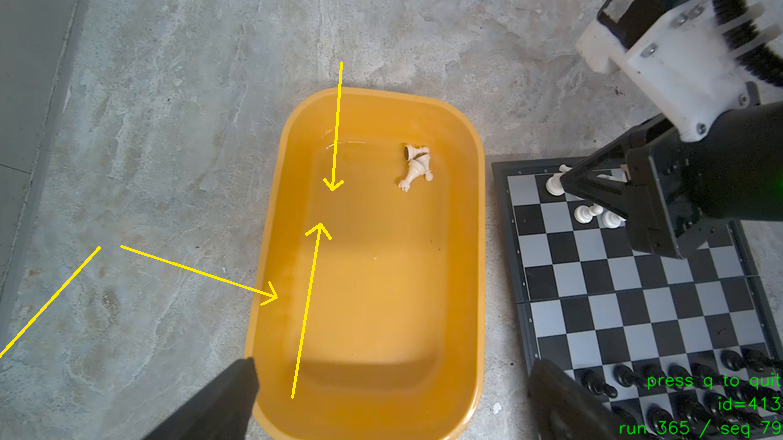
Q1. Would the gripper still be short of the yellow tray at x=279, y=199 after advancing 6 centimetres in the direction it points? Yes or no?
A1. yes

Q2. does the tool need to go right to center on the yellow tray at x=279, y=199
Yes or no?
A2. no

